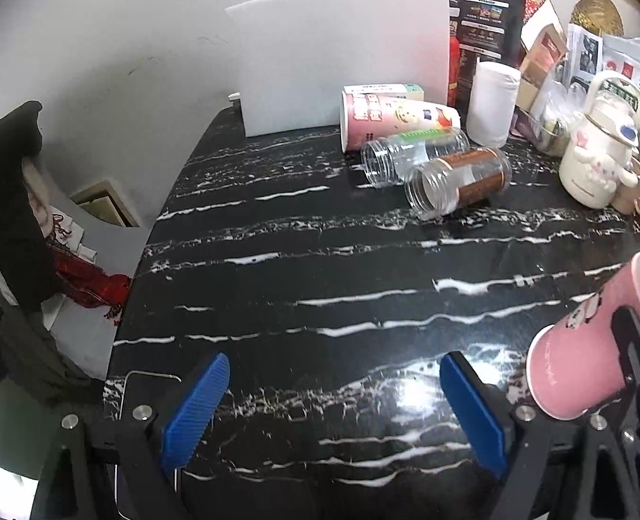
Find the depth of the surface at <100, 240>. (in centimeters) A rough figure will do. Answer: About 72 cm
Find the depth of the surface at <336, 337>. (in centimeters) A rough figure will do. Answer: About 23 cm
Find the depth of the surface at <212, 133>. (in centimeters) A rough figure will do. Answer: About 52 cm
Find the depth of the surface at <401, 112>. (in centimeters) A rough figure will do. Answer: About 33 cm
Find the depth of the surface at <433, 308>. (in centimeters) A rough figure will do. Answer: About 23 cm
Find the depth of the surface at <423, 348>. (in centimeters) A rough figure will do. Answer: About 21 cm
